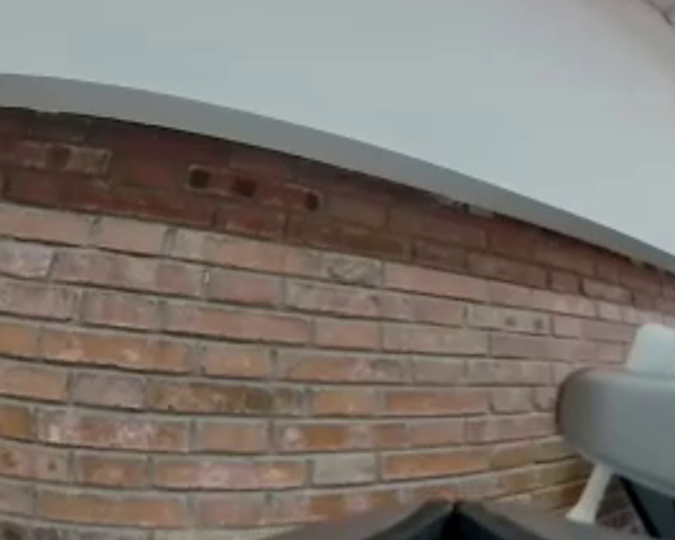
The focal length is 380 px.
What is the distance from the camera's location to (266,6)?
23.38 inches

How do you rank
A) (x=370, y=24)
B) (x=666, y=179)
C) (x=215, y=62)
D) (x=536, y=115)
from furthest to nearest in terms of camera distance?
(x=666, y=179) → (x=536, y=115) → (x=370, y=24) → (x=215, y=62)

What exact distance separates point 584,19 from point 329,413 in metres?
1.319

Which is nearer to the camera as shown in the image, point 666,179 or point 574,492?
point 574,492

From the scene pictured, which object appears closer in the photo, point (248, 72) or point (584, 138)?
point (248, 72)

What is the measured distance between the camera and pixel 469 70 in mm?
696

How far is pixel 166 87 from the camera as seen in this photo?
1.705 feet

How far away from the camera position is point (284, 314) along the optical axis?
62.4 centimetres

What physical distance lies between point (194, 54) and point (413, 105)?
351 mm

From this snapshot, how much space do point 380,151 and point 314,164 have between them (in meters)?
0.148

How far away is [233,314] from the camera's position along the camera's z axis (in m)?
0.605

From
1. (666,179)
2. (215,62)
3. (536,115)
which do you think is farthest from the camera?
(666,179)

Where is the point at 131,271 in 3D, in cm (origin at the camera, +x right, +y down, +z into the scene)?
(-31.5, -0.2, 58.2)

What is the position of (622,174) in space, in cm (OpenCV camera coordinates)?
(69.9, -26.2, 78.7)

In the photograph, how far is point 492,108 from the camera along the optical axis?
68.8 centimetres

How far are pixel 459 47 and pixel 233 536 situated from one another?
0.962 metres

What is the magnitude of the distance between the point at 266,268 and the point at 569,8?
1.151 meters

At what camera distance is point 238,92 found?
0.546 m

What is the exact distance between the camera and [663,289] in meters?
0.929

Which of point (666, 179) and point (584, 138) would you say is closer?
point (584, 138)

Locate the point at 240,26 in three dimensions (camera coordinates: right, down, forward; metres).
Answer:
(-0.164, -0.378, 0.572)

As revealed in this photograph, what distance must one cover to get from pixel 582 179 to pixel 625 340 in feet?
1.543

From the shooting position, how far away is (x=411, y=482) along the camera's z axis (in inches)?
23.64
